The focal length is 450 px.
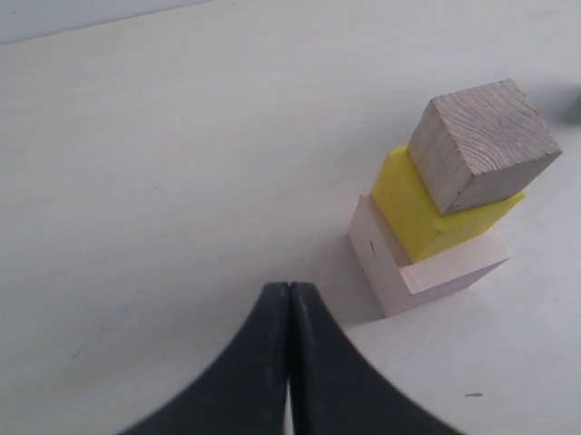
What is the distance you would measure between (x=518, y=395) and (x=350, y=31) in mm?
401

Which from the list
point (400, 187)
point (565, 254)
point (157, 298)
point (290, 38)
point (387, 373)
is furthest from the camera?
point (290, 38)

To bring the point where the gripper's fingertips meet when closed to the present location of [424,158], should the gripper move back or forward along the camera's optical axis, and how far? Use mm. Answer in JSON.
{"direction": "forward", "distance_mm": 135}

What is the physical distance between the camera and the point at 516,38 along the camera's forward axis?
1.708 feet

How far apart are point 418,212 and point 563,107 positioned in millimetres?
313

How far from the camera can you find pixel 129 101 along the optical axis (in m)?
0.47

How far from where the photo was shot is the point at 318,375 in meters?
0.07

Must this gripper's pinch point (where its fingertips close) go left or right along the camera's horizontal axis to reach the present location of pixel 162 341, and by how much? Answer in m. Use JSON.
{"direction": "left", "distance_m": 0.101}

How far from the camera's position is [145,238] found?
39.6 cm

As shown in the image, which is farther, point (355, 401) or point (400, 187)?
point (400, 187)

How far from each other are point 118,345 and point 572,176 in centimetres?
43.9

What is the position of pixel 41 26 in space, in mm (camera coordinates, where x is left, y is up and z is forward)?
(272, 189, 498)

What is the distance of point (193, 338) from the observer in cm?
35.8

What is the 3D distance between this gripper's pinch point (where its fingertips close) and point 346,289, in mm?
268

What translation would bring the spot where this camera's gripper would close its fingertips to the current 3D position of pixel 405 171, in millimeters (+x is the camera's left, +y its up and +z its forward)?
(-69, 47, 150)

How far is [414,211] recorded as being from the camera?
0.28 m

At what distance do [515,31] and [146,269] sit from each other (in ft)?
1.59

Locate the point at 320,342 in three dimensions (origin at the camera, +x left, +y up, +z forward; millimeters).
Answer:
(-6, -28, 86)

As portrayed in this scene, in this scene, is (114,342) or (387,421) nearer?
(387,421)

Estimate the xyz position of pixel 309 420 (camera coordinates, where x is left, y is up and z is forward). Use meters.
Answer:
(-0.003, -0.032, 0.065)

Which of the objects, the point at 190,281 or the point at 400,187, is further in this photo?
the point at 190,281

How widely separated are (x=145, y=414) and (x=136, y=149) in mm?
238

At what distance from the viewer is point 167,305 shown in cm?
37.0

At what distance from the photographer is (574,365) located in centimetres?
35.6

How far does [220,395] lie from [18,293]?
374 mm

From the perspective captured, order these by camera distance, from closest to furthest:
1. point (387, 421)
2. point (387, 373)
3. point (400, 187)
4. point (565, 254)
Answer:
point (387, 421) → point (400, 187) → point (387, 373) → point (565, 254)

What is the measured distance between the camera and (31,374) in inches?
13.53
